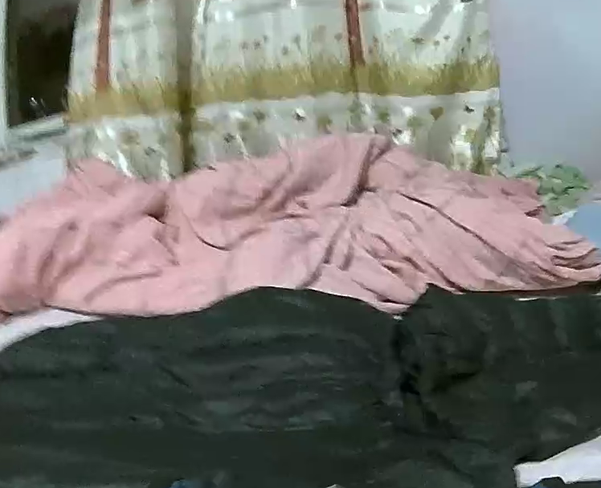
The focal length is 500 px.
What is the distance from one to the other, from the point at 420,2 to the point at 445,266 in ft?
2.983

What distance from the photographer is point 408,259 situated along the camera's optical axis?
623 mm

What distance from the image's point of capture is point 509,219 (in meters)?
0.629

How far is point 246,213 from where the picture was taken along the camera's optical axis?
0.840 metres

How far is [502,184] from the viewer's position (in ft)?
3.825

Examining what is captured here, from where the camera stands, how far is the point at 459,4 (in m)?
1.201

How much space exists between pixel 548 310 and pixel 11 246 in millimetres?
806

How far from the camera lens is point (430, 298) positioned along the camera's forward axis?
0.429 metres

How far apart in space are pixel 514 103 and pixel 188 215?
98.6 centimetres

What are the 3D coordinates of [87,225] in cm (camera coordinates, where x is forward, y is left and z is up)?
(80.1, 36.6, 4.6)

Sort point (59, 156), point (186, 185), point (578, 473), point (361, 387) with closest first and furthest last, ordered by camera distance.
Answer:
point (578, 473) → point (361, 387) → point (186, 185) → point (59, 156)

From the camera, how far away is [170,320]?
0.493m

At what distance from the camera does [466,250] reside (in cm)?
61.0

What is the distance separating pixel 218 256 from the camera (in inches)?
27.76

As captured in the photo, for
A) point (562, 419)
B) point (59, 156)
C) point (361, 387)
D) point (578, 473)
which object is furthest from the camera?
point (59, 156)

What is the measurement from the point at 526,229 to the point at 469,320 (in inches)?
10.50

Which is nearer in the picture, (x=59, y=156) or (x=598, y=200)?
(x=598, y=200)

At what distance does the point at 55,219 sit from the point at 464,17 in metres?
1.112

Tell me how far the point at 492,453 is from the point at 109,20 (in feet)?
4.694

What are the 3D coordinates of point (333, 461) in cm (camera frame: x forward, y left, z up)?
(30.2, -2.0, -14.2)

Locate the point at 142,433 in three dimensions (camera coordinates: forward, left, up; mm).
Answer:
(360, 130, -145)

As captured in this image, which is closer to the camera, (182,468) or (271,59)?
(182,468)
